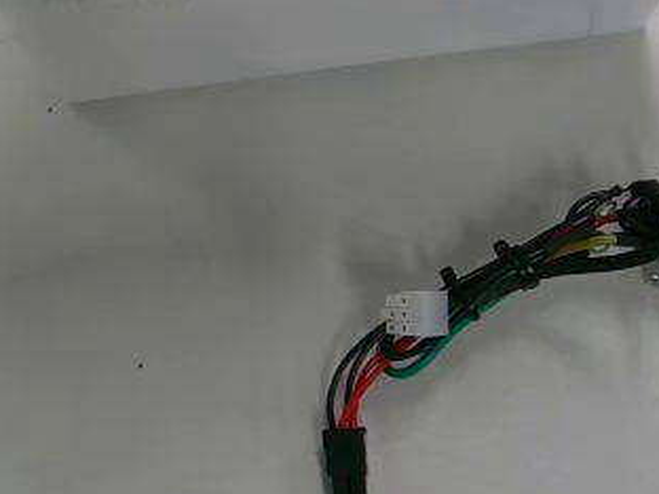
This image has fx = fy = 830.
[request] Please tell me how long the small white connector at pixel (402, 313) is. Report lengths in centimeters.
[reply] Approx. 2.1 cm.
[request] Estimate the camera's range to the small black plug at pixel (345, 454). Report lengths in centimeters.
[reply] Approx. 26.4 cm.
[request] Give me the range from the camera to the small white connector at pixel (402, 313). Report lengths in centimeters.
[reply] Approx. 25.4 cm.
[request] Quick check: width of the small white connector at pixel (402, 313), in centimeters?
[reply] Approx. 1.3 cm.
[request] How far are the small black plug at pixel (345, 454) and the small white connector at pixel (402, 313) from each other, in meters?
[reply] Approx. 0.051 m.
